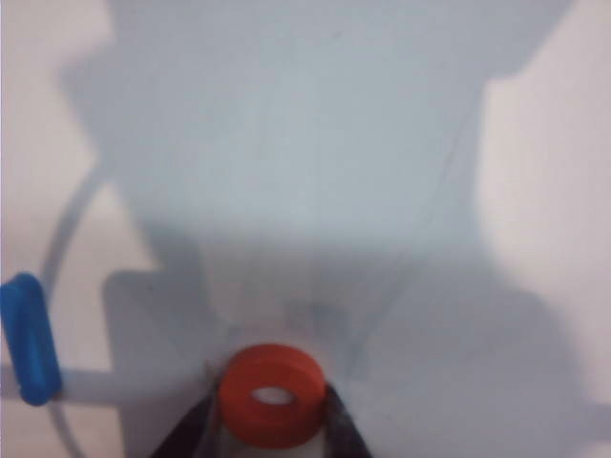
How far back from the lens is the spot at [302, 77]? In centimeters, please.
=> About 7.7 centimeters
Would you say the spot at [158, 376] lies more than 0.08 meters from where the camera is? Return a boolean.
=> True
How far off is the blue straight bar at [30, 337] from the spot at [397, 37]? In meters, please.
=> About 0.097 meters
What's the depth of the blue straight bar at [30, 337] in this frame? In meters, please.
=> About 0.095 meters
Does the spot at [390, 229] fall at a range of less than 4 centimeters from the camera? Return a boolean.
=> False
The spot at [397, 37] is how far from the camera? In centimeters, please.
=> About 7.4 centimeters
